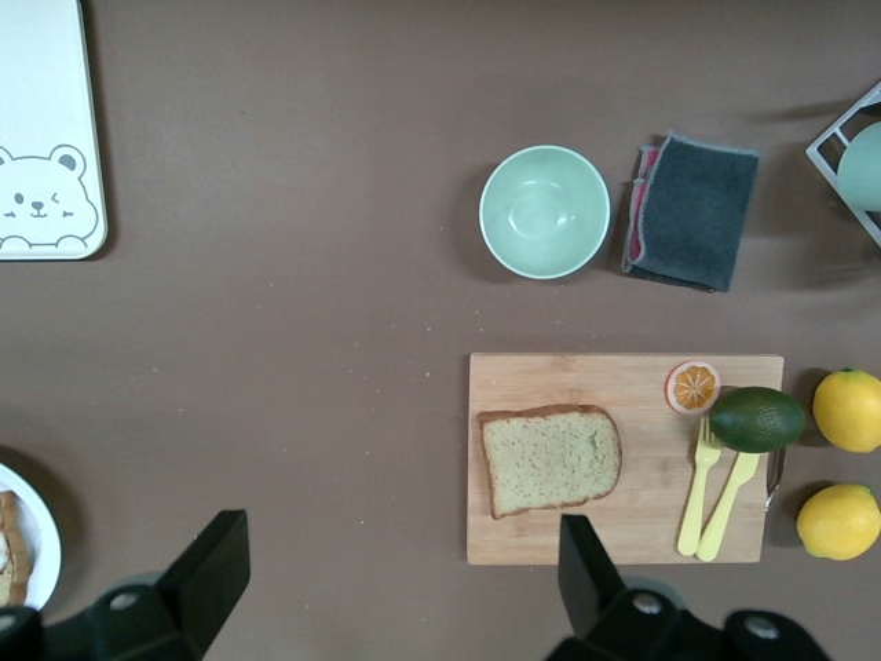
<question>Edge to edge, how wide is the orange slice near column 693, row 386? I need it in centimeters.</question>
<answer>5.8</answer>
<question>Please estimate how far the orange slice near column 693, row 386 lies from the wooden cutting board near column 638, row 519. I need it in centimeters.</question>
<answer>16.0</answer>
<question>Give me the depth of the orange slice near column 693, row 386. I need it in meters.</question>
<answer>0.552</answer>
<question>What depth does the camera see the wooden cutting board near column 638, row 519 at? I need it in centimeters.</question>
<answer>58.2</answer>
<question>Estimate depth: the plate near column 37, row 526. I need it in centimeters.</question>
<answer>57.1</answer>
